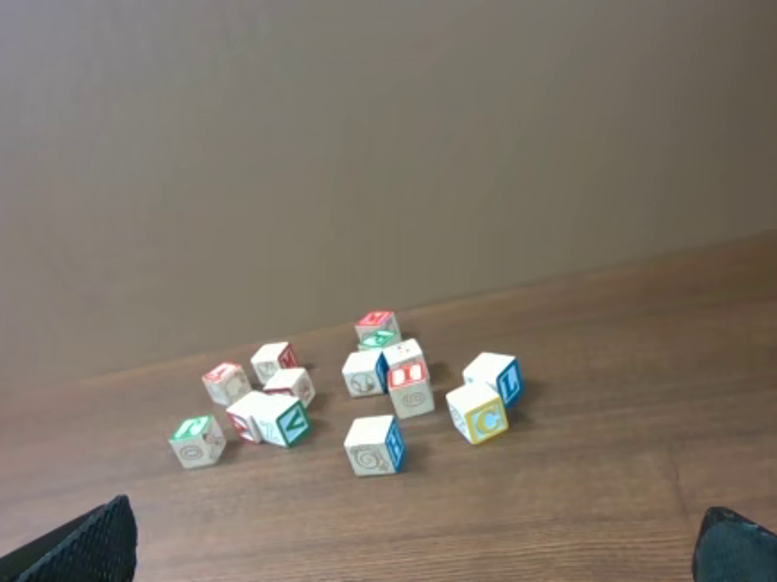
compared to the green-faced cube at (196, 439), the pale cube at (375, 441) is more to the right in this shot.
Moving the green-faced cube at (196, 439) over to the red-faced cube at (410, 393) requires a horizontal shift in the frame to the right.
